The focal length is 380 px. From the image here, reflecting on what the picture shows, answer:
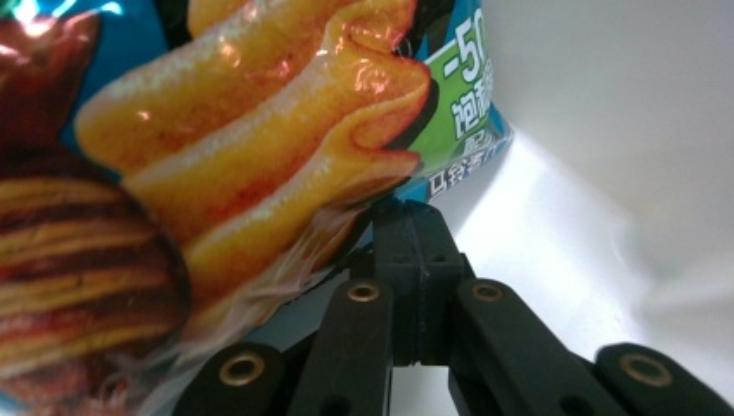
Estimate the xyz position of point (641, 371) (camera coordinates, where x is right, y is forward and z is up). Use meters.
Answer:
(0.042, 0.057, -0.025)

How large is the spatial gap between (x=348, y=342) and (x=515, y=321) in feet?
0.094

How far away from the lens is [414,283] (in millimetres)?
81

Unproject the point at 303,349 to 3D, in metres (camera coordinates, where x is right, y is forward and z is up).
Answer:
(-0.011, 0.067, -0.025)

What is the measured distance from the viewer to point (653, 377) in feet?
0.180

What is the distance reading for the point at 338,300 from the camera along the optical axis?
0.072m

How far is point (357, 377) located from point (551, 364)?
2.9 cm

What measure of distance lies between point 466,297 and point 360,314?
0.068ft

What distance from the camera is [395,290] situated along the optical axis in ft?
0.271

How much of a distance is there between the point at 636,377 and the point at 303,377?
0.158 feet

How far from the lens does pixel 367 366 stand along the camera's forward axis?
0.056m

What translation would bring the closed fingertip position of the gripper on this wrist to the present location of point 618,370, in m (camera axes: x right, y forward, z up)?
(0.028, -0.058, -0.017)

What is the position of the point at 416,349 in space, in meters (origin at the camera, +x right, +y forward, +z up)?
(0.011, 0.083, -0.031)

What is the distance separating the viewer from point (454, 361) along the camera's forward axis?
7.8cm

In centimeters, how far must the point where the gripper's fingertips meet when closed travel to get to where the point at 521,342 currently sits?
5.8

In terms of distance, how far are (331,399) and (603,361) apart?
0.042 m

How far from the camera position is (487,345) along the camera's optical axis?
0.197 ft

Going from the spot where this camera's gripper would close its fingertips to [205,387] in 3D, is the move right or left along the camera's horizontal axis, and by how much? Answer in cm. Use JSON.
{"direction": "left", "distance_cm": 3.3}

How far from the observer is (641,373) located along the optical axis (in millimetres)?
56

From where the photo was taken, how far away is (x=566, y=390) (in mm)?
51
